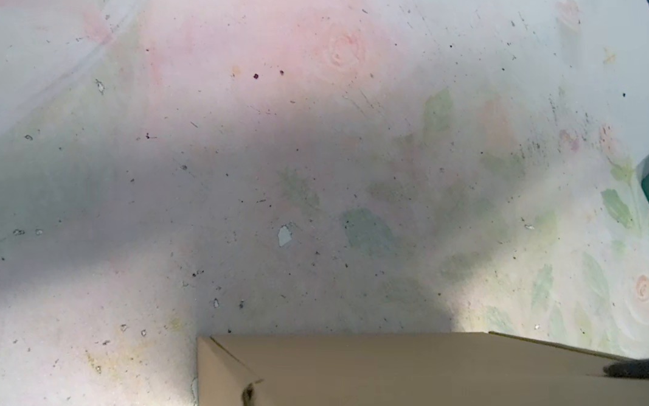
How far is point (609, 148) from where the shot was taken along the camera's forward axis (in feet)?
1.501

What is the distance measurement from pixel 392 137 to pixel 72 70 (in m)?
0.220

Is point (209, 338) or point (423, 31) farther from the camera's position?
point (423, 31)

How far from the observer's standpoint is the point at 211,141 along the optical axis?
26.0cm

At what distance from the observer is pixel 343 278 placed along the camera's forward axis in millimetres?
282

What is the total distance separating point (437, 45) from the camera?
0.372 metres

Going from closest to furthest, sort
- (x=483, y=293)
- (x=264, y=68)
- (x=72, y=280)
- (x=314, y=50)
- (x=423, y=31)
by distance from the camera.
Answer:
1. (x=72, y=280)
2. (x=264, y=68)
3. (x=314, y=50)
4. (x=483, y=293)
5. (x=423, y=31)

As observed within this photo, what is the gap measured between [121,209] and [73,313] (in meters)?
0.059

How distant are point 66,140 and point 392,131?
0.735ft

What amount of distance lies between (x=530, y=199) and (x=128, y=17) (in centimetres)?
34.6

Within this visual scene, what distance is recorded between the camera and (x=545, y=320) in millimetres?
364

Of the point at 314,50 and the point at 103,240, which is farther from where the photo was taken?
the point at 314,50

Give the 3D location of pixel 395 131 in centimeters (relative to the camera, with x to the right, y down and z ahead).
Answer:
(5.3, -4.9, 33.1)

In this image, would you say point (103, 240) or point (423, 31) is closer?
point (103, 240)

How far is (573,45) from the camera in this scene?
1.525ft

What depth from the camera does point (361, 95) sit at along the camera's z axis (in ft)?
1.061

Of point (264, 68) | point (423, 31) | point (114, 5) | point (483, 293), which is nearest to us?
point (114, 5)

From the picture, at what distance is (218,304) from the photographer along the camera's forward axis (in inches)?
9.37

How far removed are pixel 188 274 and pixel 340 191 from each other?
12.0 cm

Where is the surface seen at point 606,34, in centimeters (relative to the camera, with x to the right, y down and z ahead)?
(29.7, -16.4, 49.6)

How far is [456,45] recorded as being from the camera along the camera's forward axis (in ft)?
1.260

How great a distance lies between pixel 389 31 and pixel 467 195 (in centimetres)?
13.9

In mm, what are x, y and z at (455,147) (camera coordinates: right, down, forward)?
(105, -40, 357)
